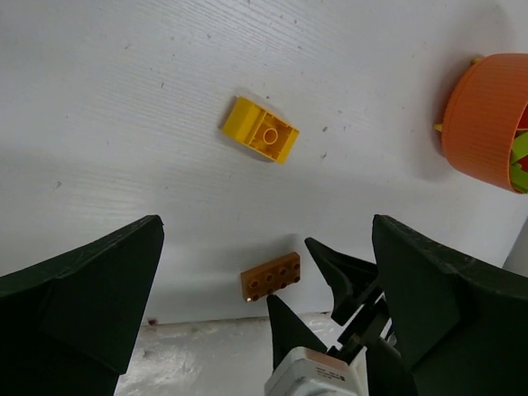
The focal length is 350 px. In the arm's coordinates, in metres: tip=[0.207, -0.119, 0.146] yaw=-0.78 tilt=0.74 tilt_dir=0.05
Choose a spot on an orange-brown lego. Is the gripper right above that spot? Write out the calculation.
Orange-brown lego: at (269, 278)
Where the gripper would land: (171, 148)
Offset right in the image ≈ 0.078 m
Offset up in the image ≈ -0.141 m
Image right, in the arm's axes = (cos(yaw), sin(yaw)) = (cos(-0.78), sin(-0.78)) = (0.711, -0.703)
Image up, in the arm's axes = (-sin(yaw), cos(yaw)) = (0.703, 0.711)
Move = offset right × image right + offset up × image up = 0.078 × (0.711, -0.703) + (-0.141) × (0.703, 0.711) = (-0.044, -0.155) m
Goal = tip + move = (0.207, -0.119) + (-0.044, -0.155) = (0.163, -0.274) m
Distance to move = √((-0.044)² + (-0.155)²) = 0.161 m
Lined up (within 0.02 m)? 0.161 ≥ 0.02, so no
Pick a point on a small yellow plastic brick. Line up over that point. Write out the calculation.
Small yellow plastic brick: at (251, 124)
Where the gripper would land: (171, 148)
Offset right in the image ≈ 0.057 m
Offset up in the image ≈ 0.015 m
Image right, in the arm's axes = (cos(yaw), sin(yaw)) = (cos(-0.78), sin(-0.78)) = (0.711, -0.703)
Image up, in the arm's axes = (-sin(yaw), cos(yaw)) = (0.703, 0.711)
Move = offset right × image right + offset up × image up = 0.057 × (0.711, -0.703) + 0.015 × (0.703, 0.711) = (0.051, -0.029) m
Goal = tip + move = (0.207, -0.119) + (0.051, -0.029) = (0.258, -0.148) m
Distance to move = √(0.051² + (-0.029)²) = 0.059 m
Lined up before moving (within 0.02 m)? 0.059 ≥ 0.02, so no
